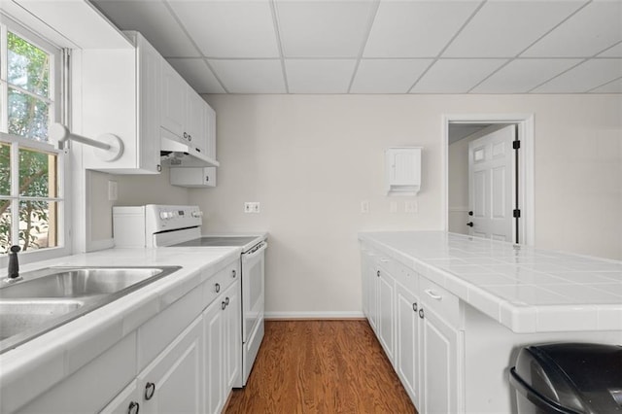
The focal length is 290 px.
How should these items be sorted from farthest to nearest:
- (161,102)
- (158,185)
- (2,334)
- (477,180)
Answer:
(477,180), (158,185), (161,102), (2,334)

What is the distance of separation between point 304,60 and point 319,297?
211 cm

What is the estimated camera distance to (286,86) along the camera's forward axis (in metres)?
2.65

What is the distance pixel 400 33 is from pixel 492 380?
6.32 feet

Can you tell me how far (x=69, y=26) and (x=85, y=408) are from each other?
164cm

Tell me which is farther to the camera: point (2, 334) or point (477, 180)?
point (477, 180)

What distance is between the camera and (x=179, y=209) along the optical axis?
213 centimetres

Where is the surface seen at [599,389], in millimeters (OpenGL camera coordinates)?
(739, -467, -746)

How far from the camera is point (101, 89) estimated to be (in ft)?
5.12

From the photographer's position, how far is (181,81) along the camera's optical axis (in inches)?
81.8

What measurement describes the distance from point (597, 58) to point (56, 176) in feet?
12.2

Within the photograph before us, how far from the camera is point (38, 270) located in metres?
1.12

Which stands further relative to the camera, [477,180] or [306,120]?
[477,180]

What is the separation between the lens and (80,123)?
1.56 m

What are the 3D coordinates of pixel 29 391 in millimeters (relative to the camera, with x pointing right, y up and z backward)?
(-434, -284, -449)

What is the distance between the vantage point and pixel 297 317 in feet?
9.30

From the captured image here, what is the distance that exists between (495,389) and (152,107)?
207cm

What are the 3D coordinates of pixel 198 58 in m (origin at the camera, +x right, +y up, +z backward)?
(-0.84, 1.11, -2.17)

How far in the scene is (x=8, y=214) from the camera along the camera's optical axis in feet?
4.08

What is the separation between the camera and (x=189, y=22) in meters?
1.75

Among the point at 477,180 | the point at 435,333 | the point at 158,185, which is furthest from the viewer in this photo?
the point at 477,180

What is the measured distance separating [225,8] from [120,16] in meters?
0.63

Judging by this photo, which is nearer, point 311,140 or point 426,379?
point 426,379
